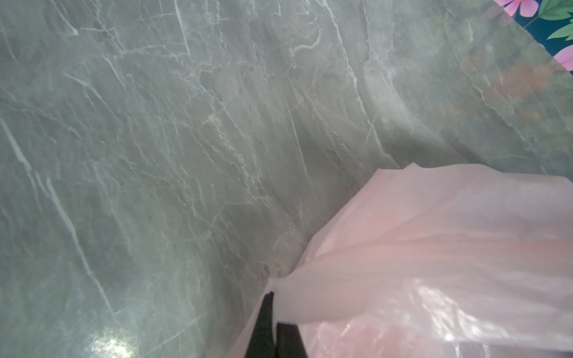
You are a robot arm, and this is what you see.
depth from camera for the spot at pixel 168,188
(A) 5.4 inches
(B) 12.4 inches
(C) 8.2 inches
(A) 5.4 inches
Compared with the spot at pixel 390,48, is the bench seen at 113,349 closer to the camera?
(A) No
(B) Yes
(B) Yes
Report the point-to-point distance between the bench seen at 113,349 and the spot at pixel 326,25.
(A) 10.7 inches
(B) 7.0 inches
(A) 10.7 inches
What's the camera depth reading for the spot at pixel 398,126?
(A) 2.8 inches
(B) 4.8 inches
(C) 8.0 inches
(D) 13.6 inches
(C) 8.0 inches
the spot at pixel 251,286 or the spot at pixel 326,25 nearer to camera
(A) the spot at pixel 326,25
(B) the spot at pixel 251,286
(B) the spot at pixel 251,286
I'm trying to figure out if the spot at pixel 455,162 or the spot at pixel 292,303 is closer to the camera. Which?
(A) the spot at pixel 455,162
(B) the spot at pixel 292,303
(B) the spot at pixel 292,303
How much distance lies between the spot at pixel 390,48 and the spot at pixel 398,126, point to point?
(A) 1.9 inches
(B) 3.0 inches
(B) 3.0 inches
